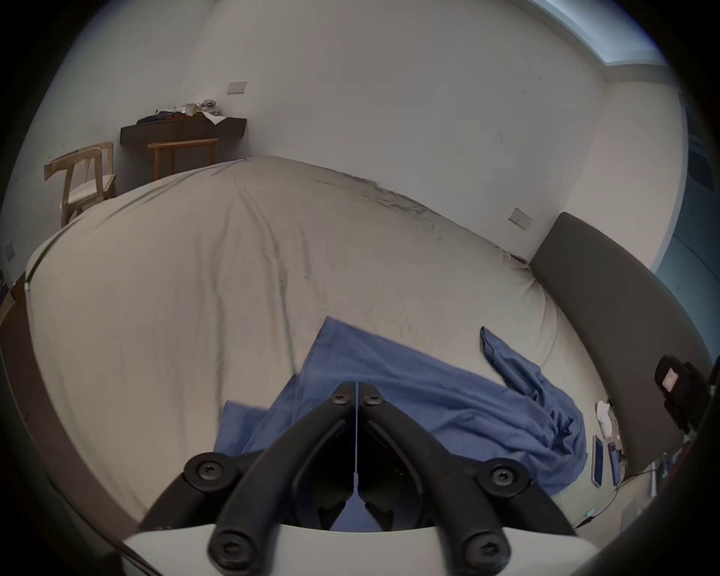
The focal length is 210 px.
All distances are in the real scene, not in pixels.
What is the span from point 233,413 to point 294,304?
0.579 ft

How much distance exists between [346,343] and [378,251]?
0.310 m

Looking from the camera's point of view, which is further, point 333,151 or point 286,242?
point 333,151

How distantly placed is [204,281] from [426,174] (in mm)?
1279

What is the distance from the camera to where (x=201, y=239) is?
13.43 inches

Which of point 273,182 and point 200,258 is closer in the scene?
point 200,258

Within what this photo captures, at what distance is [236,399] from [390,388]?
18.0 cm

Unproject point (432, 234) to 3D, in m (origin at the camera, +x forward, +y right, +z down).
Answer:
(0.835, 0.301, -0.228)

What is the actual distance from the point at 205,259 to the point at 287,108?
4.397 feet

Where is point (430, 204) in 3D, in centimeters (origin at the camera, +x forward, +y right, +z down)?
(123.9, 44.5, -53.5)

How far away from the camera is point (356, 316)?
0.332m

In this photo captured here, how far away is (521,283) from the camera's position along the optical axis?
827mm

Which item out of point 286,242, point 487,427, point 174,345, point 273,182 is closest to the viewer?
point 174,345

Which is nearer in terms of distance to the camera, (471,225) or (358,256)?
(358,256)

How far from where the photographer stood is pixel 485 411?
0.249 metres

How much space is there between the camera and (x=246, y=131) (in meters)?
1.116

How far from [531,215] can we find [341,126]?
1.371 metres

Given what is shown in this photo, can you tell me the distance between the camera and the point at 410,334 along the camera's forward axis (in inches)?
13.44

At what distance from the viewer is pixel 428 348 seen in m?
0.331

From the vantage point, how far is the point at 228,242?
0.361m

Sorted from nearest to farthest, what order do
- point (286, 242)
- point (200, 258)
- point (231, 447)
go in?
1. point (231, 447)
2. point (200, 258)
3. point (286, 242)

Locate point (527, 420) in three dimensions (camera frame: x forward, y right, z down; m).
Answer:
(0.246, 0.289, 0.228)

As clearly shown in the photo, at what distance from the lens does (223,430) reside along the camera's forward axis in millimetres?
149
